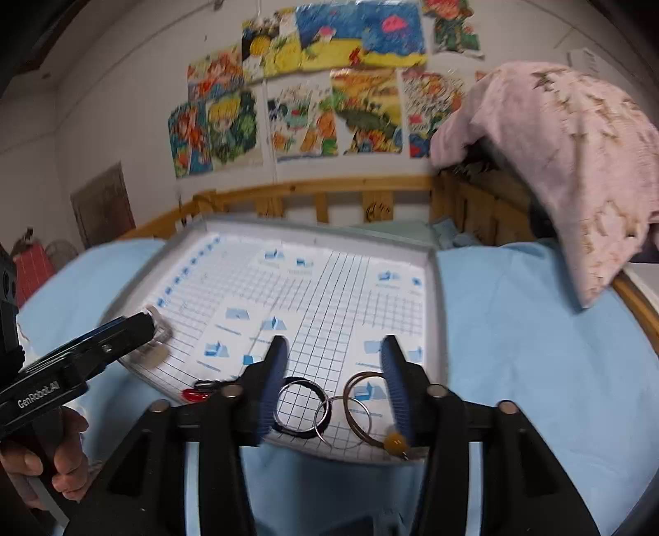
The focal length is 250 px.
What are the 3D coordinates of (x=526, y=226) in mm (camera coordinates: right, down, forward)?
(407, -106, 407)

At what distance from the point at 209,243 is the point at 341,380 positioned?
0.929 feet

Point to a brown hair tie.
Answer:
(363,396)

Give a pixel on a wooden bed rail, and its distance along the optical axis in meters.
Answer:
(330, 190), 0.961 meters

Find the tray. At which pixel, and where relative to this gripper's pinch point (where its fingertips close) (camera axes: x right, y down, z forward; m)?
[439,313], offset (0.103, -0.002, 0.101)

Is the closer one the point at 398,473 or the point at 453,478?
the point at 453,478

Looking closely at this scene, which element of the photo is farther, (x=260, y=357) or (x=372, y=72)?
(x=372, y=72)

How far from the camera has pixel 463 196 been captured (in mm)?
794

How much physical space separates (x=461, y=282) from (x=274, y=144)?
3.121 feet

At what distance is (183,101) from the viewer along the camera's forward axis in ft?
2.742

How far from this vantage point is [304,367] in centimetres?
21.4

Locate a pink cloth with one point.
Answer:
(577, 165)

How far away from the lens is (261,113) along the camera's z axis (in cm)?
86.5

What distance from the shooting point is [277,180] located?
101.2 cm

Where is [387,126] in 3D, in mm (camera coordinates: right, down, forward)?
(215, -586, 843)

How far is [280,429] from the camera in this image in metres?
0.171

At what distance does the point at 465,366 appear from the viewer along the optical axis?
0.185 m

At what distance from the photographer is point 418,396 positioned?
77 millimetres

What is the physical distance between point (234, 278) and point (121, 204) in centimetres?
157.9

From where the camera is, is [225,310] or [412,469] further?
[225,310]

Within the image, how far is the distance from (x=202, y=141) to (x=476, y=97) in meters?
1.099

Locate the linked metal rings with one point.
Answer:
(301, 408)
